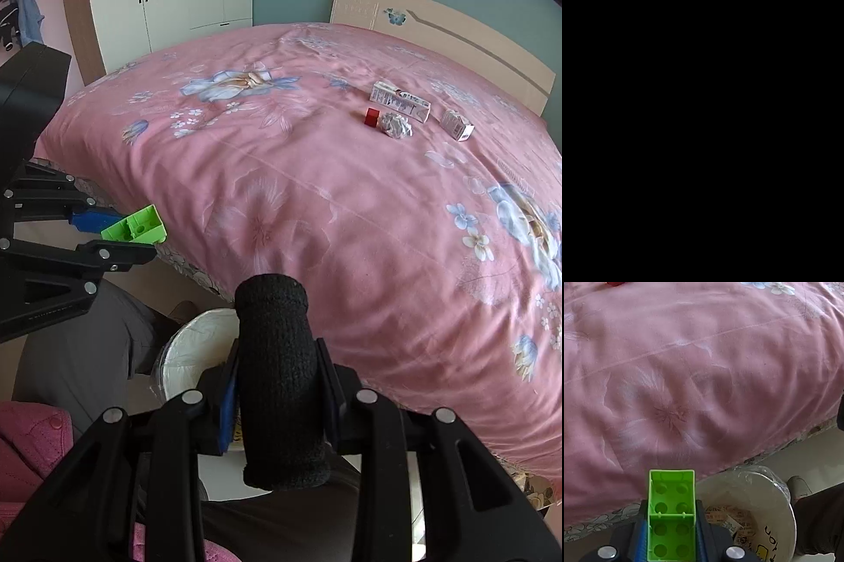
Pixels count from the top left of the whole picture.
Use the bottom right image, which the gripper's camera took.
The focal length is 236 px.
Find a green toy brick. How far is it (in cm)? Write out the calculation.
Location: (671, 514)
Opposite edges: (646, 516), (696, 516)
Apparent size = 696 − 646 = 50 px
Real size ≈ 2.2 cm
Distance = focal length × real size ÷ apparent size = 236 × 2.2 ÷ 50 = 10.4 cm
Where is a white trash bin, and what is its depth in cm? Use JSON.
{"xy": [780, 514], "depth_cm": 41.0}
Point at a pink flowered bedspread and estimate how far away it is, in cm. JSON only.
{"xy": [671, 348], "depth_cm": 22.7}
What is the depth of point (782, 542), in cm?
40.8
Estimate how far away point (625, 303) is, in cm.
27.4
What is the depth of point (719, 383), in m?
0.231
